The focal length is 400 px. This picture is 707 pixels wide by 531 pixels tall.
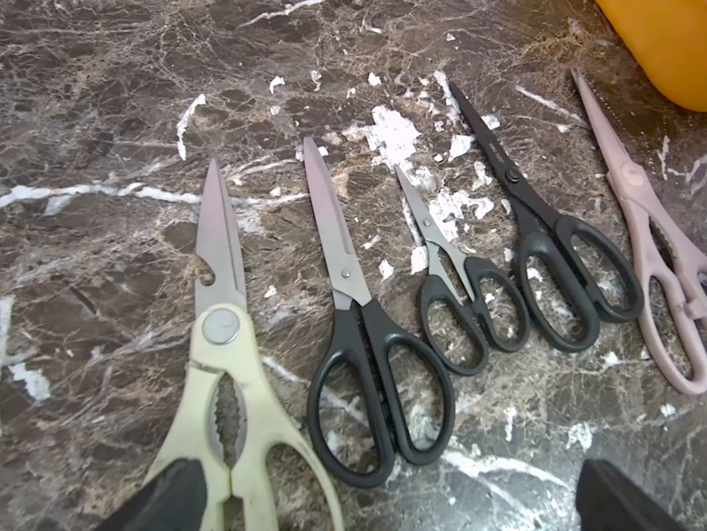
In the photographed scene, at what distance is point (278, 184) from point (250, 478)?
0.434 feet

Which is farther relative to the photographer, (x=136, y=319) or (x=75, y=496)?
(x=136, y=319)

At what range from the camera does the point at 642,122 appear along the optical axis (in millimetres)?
267

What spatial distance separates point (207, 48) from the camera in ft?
0.809

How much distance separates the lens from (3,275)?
19.2 cm

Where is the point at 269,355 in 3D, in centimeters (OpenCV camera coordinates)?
(-3.8, 3.9, 19.1)

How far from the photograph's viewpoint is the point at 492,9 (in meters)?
0.288

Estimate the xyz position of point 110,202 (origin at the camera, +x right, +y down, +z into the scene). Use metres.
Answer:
(-0.119, -0.029, 0.208)

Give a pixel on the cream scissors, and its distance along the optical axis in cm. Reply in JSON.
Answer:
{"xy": [229, 369], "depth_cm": 17.7}

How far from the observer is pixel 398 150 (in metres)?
0.237

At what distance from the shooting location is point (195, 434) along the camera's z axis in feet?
0.548

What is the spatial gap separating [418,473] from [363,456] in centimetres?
2.6

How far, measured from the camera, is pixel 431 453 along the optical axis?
17.1 centimetres

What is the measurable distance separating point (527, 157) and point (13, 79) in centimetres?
29.5

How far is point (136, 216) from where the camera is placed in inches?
8.15

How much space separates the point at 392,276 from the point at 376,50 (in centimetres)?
14.9
